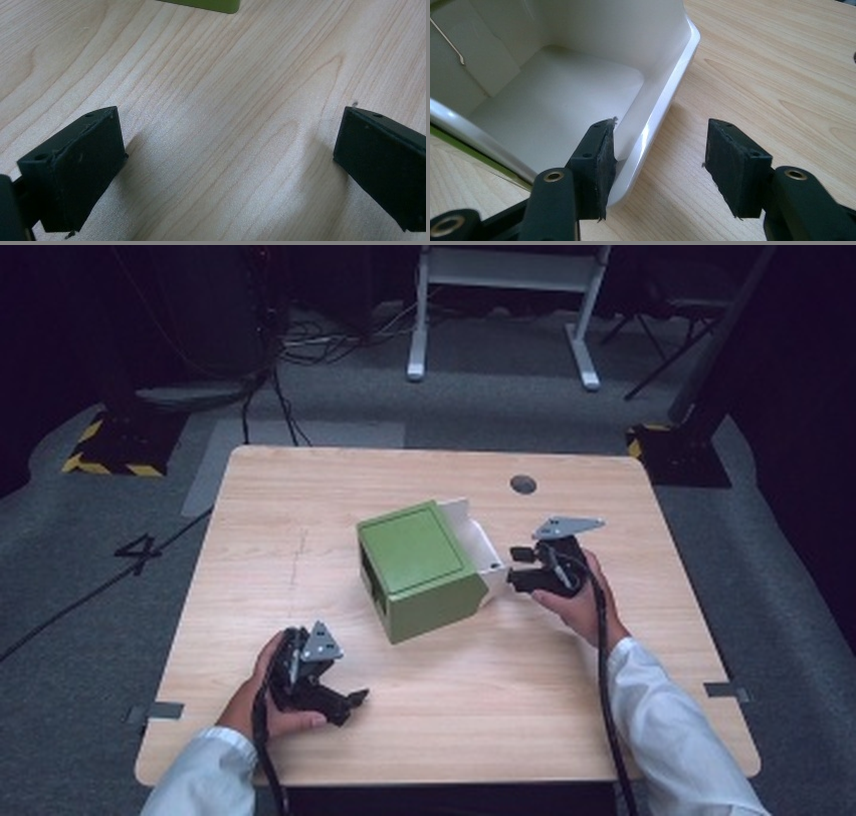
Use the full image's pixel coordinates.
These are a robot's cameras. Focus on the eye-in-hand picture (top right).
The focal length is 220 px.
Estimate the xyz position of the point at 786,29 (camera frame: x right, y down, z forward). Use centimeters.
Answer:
(15.3, -9.7, 23.1)

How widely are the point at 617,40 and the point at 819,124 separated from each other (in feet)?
0.577

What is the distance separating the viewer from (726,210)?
13.6 centimetres

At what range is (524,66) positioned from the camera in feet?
0.695

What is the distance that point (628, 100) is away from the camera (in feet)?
0.617

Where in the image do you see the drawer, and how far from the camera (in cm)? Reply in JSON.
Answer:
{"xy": [560, 95], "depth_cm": 19.4}

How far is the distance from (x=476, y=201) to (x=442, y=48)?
111 mm

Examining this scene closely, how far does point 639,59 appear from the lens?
0.196 meters

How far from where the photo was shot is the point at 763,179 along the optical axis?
0.070m

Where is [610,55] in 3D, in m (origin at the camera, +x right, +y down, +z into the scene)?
(-0.031, -0.062, 0.208)

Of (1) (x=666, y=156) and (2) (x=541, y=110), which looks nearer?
(1) (x=666, y=156)

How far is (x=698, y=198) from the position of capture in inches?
5.54

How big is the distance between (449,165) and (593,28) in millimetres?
158

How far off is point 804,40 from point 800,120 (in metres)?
0.104

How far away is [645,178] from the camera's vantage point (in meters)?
0.151

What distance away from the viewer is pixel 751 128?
0.547 feet

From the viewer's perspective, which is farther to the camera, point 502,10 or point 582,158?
point 502,10
